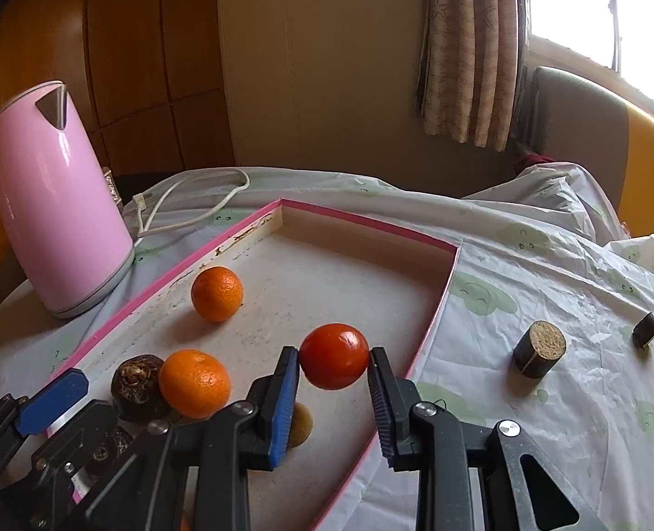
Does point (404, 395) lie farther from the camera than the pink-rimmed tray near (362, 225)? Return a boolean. false
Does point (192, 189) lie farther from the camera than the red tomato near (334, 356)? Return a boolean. true
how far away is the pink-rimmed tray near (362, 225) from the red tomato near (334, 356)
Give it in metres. 0.164 m
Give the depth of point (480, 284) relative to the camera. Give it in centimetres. 22.8 cm
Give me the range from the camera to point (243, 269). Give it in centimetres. 24.7 cm
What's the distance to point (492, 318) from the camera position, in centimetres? 19.8 cm
